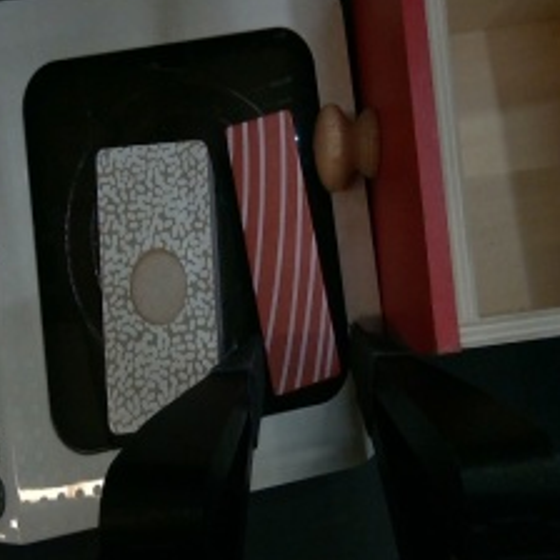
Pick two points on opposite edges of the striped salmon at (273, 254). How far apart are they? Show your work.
Physical size ≈ 2.6 cm
Endpoints: (248, 259), (317, 246)
Apparent size = √((317 − 248)² + (259 − 246)²) = 70 px
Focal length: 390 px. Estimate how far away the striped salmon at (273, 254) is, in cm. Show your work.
Depth = focal length × physical size ÷ apparent size = 390 × 2.6 ÷ 70 = 14.5 cm
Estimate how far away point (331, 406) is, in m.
0.152
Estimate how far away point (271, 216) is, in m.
0.149
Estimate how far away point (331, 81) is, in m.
0.161
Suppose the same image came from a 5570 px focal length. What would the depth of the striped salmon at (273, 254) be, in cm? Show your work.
Depth = focal length × physical size ÷ apparent size = 5570 × 2.6 ÷ 70 = 206.9 cm
